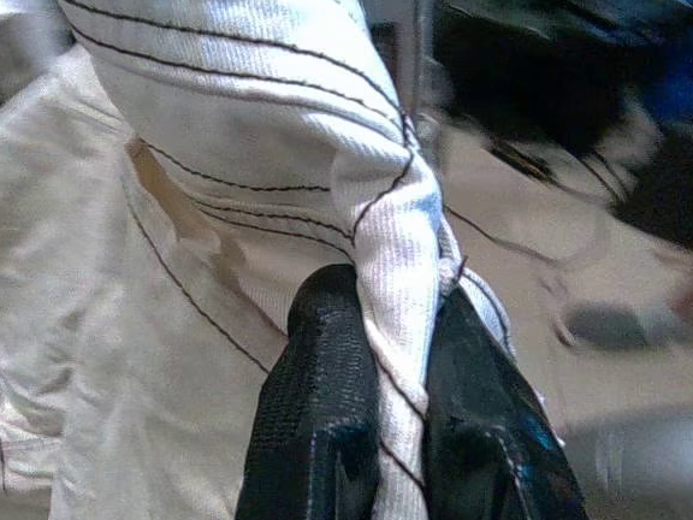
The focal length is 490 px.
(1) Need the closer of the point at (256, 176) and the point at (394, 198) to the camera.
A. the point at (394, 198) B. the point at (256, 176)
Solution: A. the point at (394, 198)
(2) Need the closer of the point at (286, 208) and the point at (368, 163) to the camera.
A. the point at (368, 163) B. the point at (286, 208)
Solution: A. the point at (368, 163)
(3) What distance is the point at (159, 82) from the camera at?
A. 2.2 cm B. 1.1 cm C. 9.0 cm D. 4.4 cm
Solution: C. 9.0 cm
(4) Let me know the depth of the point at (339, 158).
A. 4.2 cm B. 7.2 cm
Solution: B. 7.2 cm
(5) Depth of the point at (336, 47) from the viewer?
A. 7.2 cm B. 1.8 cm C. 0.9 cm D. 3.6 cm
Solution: A. 7.2 cm
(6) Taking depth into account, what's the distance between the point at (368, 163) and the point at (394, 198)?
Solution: 0.6 cm
